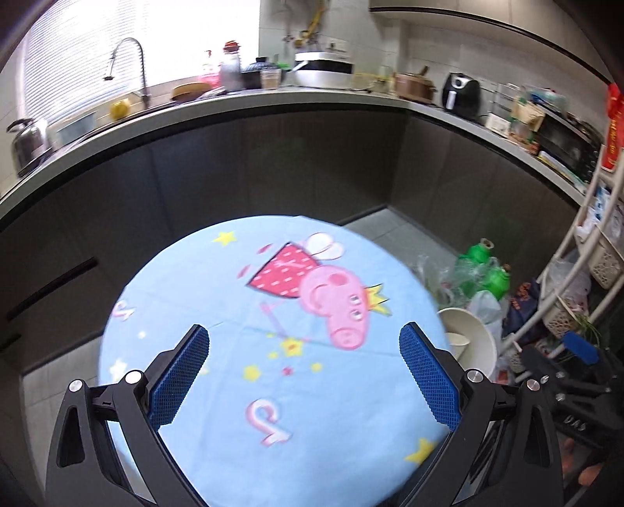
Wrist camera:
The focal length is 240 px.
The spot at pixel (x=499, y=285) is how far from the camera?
approx. 30.1 inches
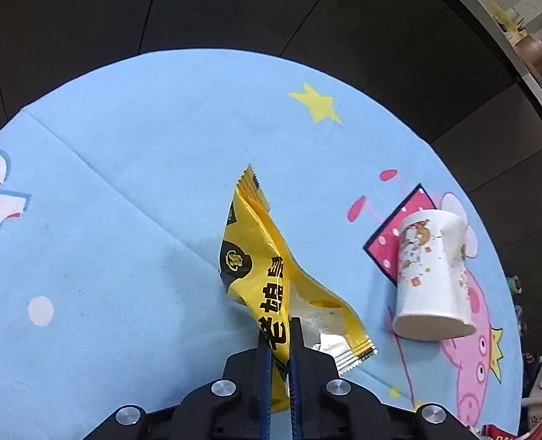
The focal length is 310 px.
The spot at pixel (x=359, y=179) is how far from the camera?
approx. 9.3 inches
